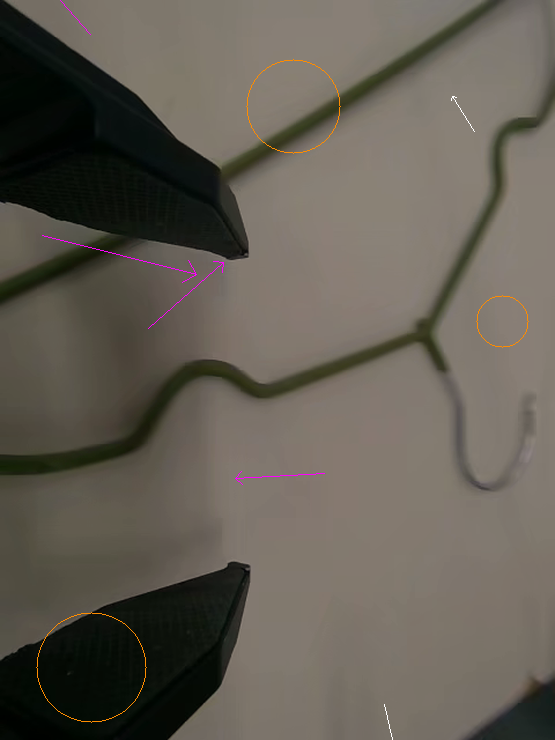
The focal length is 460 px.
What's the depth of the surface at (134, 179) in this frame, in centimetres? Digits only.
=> 6.4
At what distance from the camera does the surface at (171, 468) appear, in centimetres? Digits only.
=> 12.3
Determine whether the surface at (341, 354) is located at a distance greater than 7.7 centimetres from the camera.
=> yes
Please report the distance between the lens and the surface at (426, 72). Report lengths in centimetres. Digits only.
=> 15.9
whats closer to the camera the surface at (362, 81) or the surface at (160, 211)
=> surface at (160, 211)
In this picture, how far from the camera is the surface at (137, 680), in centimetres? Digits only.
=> 6.6
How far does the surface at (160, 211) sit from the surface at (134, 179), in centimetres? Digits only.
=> 1.0
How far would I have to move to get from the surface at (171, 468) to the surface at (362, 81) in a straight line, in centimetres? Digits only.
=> 13.7
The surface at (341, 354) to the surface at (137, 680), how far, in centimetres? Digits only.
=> 10.9
